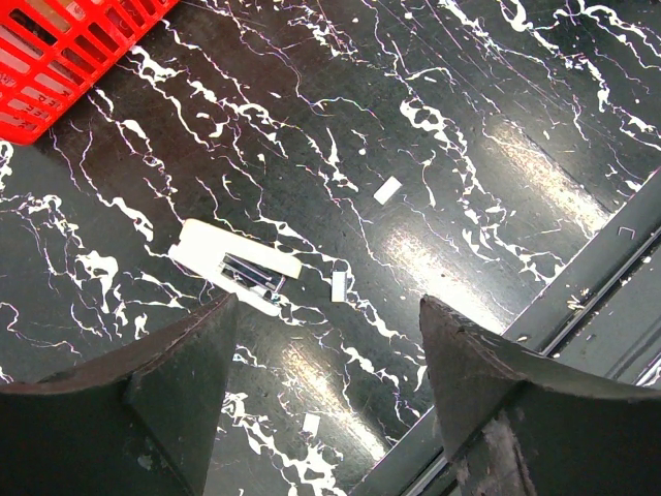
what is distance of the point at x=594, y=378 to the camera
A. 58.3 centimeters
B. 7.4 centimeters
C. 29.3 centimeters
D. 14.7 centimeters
B
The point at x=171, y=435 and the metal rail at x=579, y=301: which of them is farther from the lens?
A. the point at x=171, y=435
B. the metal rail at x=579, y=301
B
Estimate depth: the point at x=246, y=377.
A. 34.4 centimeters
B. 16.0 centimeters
A
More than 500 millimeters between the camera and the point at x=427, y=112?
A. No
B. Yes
A
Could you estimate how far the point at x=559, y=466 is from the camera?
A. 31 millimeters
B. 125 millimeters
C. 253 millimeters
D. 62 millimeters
D
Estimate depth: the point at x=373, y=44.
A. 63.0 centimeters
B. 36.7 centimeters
B
